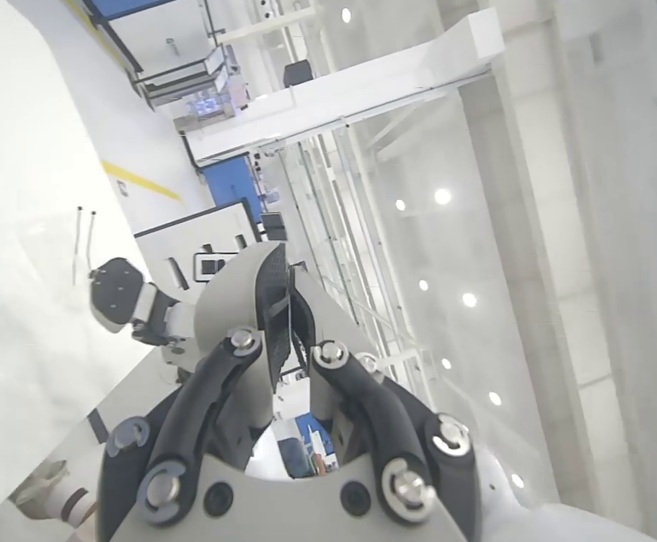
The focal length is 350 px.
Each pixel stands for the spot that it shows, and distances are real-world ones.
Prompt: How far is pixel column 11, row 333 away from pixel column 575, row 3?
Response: about 11.4 ft

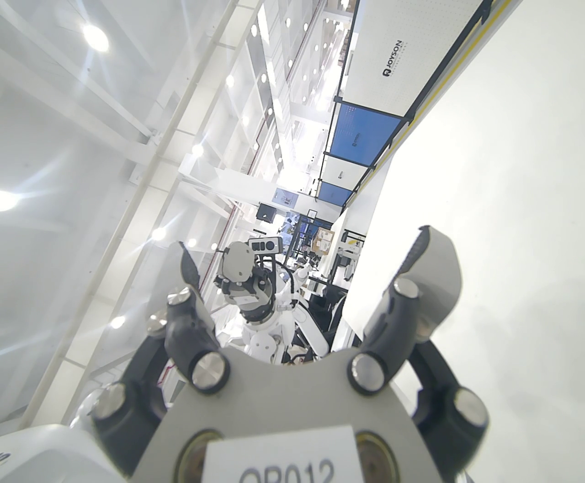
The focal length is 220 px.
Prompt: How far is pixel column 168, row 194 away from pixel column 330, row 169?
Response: about 15.2 ft

